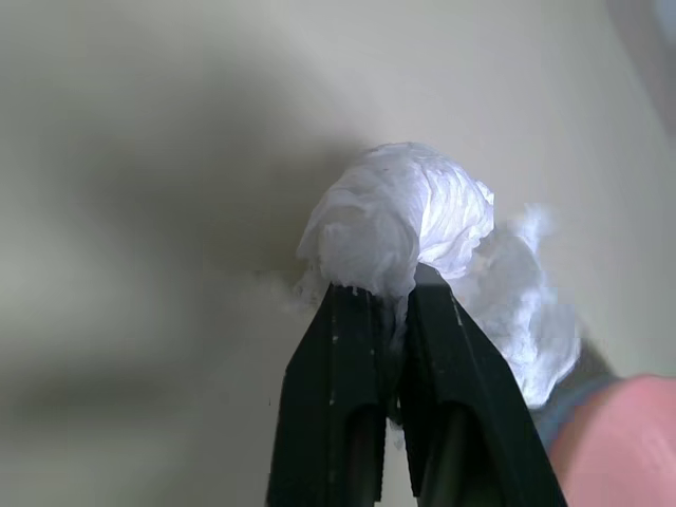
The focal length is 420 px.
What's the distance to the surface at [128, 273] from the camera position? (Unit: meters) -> The range from the camera to the surface at [128, 273] is 0.090 meters.
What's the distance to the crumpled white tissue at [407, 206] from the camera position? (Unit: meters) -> The range from the camera to the crumpled white tissue at [407, 206] is 0.082 meters.
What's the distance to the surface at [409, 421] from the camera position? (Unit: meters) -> The range from the camera to the surface at [409, 421] is 0.068 meters.
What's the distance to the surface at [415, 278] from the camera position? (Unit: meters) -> The range from the camera to the surface at [415, 278] is 0.075 meters.
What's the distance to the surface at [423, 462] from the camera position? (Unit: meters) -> The range from the camera to the surface at [423, 462] is 0.065 meters.
